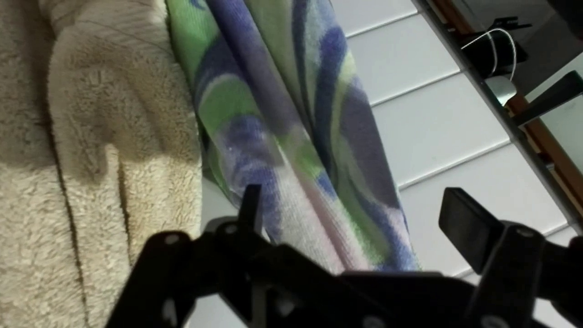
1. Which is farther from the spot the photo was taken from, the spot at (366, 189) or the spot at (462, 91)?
The spot at (462, 91) is further away.
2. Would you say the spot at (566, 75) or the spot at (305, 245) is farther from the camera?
My answer is the spot at (566, 75).
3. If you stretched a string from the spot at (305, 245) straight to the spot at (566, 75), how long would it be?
That's roughly 0.892 metres.
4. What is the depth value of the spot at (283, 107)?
Roughly 0.175 metres.
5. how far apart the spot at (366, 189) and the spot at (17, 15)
The distance is about 0.194 metres.
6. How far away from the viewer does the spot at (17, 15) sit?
Roughly 0.167 metres from the viewpoint.
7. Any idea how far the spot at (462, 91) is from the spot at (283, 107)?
Roughly 0.203 metres.
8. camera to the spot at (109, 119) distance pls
0.169 metres from the camera.
